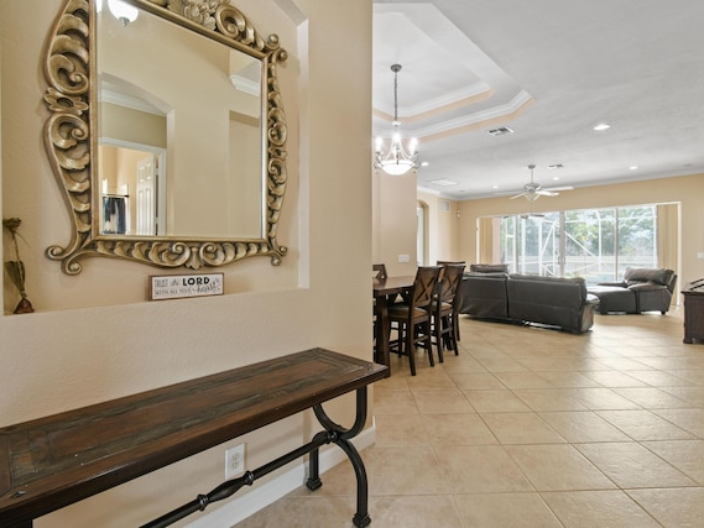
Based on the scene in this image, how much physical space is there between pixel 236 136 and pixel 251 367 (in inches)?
38.9

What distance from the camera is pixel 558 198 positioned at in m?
8.61

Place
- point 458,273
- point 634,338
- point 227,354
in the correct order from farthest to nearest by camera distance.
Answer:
point 634,338
point 458,273
point 227,354

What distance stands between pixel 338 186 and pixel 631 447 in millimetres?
2275

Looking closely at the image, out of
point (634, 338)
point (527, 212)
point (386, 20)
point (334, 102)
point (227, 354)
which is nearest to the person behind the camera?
point (227, 354)

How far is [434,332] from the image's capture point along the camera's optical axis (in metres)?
3.85

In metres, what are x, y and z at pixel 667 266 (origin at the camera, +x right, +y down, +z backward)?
(7.47, 0.06, -8.43)

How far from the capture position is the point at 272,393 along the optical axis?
1.25 m

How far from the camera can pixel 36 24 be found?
3.61 feet

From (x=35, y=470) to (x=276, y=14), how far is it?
1.85 m

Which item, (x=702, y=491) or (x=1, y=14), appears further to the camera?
(x=702, y=491)

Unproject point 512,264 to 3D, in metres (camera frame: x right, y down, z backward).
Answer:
(4.67, 0.00, -10.45)

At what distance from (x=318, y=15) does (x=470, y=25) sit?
51.0 inches

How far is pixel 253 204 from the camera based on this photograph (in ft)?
5.28

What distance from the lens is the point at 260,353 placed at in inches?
64.1

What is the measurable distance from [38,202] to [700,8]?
3.66m

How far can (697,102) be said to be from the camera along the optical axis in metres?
3.70

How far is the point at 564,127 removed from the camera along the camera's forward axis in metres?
4.56

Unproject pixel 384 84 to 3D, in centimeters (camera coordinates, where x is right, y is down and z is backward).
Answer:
(35, -193, -392)

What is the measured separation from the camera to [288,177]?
5.74ft

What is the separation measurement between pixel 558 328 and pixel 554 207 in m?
4.42

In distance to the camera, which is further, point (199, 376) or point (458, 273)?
point (458, 273)

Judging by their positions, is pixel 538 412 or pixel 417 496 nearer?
pixel 417 496
